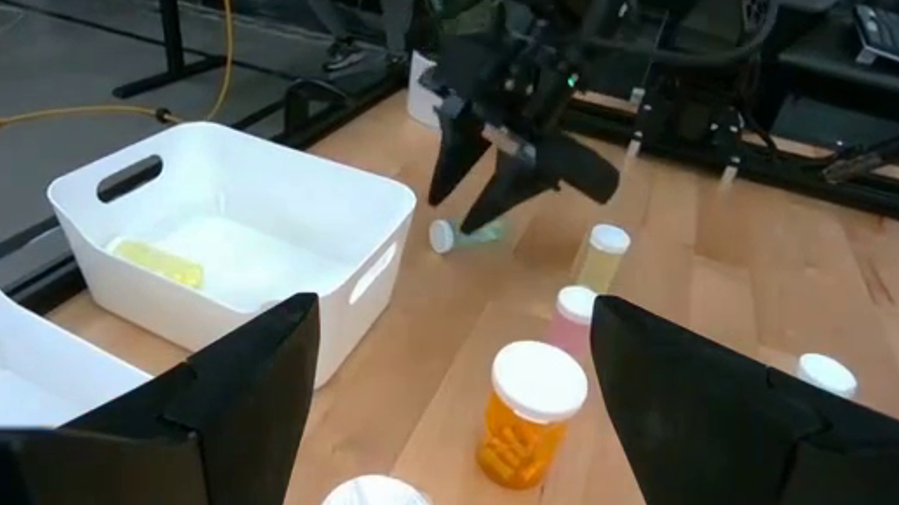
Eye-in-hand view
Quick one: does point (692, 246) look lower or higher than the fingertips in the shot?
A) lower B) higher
B
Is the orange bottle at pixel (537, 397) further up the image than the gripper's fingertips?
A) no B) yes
A
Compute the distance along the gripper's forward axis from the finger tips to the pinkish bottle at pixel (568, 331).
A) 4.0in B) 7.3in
B
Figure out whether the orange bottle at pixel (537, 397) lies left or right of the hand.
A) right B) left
A
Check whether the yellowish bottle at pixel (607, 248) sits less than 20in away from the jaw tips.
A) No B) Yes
B
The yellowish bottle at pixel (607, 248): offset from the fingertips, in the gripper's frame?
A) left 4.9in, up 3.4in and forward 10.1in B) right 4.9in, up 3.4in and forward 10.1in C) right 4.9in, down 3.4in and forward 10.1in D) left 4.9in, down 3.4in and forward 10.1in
C
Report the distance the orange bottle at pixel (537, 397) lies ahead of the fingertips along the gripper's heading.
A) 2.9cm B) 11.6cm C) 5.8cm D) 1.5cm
B
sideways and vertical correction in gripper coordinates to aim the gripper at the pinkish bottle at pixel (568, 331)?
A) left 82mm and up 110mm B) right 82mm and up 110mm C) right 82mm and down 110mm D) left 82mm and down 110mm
C
